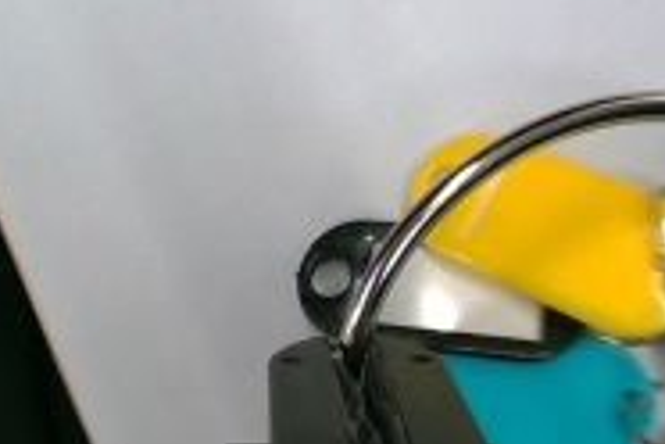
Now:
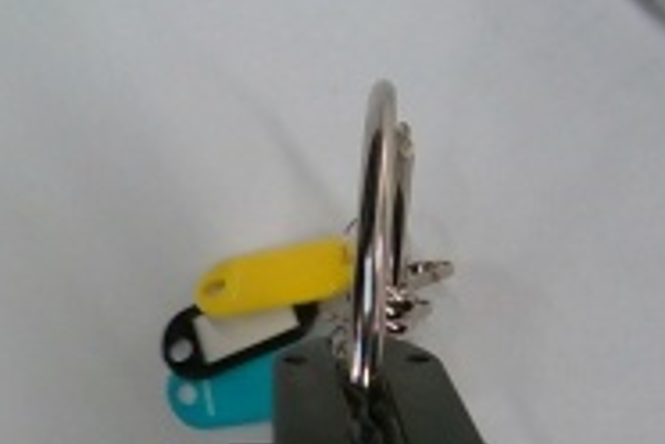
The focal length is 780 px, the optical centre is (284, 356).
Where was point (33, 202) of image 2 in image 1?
[379, 32]
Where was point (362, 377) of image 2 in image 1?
moved
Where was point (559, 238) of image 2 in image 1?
out of view
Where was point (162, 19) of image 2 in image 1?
out of view
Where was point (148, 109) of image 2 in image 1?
out of view
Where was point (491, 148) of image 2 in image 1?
out of view
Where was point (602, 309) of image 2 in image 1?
out of view
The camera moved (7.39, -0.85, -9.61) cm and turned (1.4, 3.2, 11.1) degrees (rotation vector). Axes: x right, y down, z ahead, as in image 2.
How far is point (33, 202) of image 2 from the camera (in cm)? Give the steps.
Same point in image 1: (379, 32)
Lens distortion: small
With the camera's turn undone = (379, 32) rotated by (-1.4, -3.2, -11.1) degrees = (273, 47)
Shift in x = 273 - 33 = 240 px
Pixels from centre = 273 - 284 = -11 px
Depth = (focal length * move right - pixels from centre * move ahead) / shift = (780 * 7.39 - (-11) * (-9.61)) / 240 = (5764.2 - 105.71) / 240 = 5658.49 / 240 = 23.6 cm
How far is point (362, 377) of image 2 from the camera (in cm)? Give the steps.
Same point in image 1: it moved, so can't triangulate
Estimated depth: about 11.2 cm
